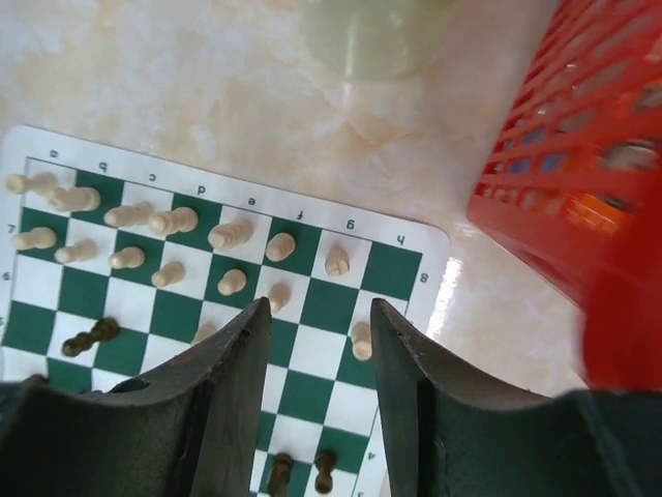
The surface at <97, 383> vs the surface at <452, 67>: how much deeper into the scene is the first (cm)? Answer in a sentence.
From the viewpoint, the surface at <97, 383> is farther than the surface at <452, 67> by approximately 4.3 centimetres.
From where this photo was taken, how far away is the surface at <339, 46> (cm)? Answer in a sentence.
Along the camera's viewing axis, the surface at <339, 46> is 27.4 centimetres out.
How far is the surface at <455, 282> from where the picture was taken (cm)? Answer in a sentence.
The surface at <455, 282> lies at roughly 29.6 centimetres from the camera.
What distance separates the surface at <250, 84> from the camera (cm)? Answer in a sentence.
The surface at <250, 84> has a depth from the camera of 28.2 centimetres.
How far away does the surface at <476, 65> sit from the point where this was shot (cm)? Answer in a sentence.
The surface at <476, 65> has a depth from the camera of 27.4 centimetres.
Calculate the distance from the surface at <172, 196> to the surface at <455, 282>. In cm, please. Answer in a sentence.
The estimated distance from the surface at <455, 282> to the surface at <172, 196> is 21.6 centimetres.
Can you measure the surface at <452, 67> to the surface at <476, 65> (cm)? Reply in plain English.
Straight-line distance, the surface at <452, 67> to the surface at <476, 65>: 1.6 centimetres.
I'd like the distance from the camera to the surface at <172, 196>. In cm, please. Answer in a sentence.
The z-distance from the camera to the surface at <172, 196> is 29.5 centimetres.
